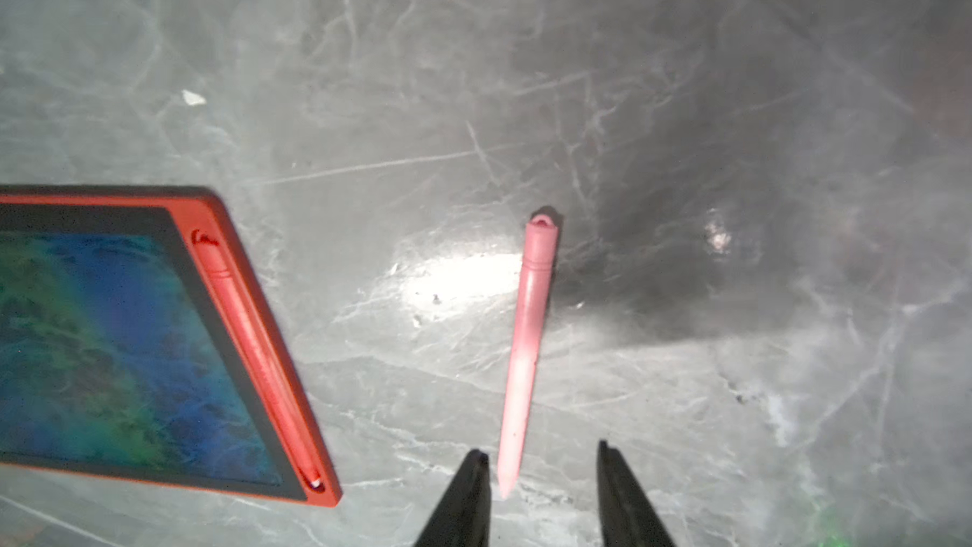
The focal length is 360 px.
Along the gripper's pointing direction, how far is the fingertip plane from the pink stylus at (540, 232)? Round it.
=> roughly 0.03 meters
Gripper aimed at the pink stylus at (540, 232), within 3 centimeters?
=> no
